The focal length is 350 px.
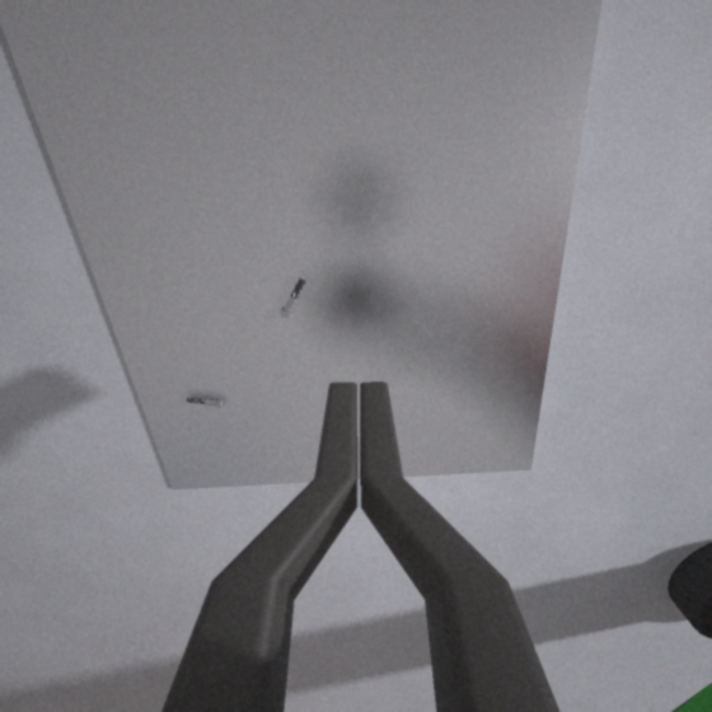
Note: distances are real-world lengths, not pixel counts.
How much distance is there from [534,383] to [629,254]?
3.00 inches

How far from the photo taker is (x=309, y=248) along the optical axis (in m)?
0.166

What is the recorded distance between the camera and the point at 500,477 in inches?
8.79

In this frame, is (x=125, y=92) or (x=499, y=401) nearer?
(x=125, y=92)

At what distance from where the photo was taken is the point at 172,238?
165mm

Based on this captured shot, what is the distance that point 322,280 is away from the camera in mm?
172

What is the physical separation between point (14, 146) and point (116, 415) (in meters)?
0.137

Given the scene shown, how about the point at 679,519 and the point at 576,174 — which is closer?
the point at 576,174

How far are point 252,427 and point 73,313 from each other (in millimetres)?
110

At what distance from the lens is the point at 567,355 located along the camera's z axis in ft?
0.623

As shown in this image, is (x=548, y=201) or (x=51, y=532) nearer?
(x=548, y=201)

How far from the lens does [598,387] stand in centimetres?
19.7

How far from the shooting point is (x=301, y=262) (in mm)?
169

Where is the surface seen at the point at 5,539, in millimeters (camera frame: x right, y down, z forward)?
(-249, 130, 249)

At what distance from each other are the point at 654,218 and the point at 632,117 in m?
0.045

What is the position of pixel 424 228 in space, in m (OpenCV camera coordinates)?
(0.031, -0.059, 0.162)

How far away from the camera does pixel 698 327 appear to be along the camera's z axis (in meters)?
0.183
